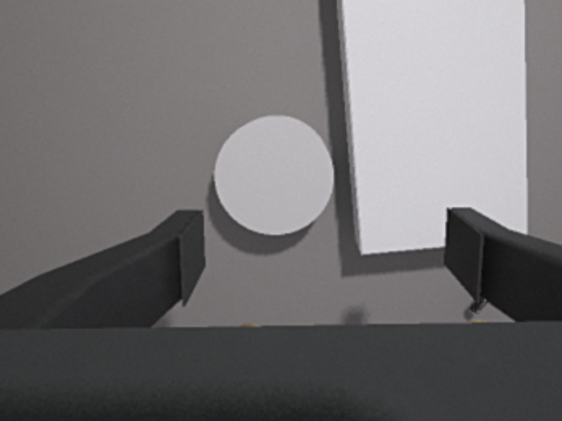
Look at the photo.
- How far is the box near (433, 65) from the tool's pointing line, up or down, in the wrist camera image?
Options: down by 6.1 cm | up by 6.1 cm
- up by 6.1 cm
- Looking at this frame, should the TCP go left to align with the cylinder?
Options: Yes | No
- Yes
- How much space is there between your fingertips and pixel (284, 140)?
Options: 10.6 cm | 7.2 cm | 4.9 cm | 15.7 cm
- 7.2 cm
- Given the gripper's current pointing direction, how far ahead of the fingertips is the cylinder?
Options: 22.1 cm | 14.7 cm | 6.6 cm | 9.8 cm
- 6.6 cm
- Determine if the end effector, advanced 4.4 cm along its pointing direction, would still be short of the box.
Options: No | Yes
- Yes
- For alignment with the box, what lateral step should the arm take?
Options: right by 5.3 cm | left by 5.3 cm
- right by 5.3 cm
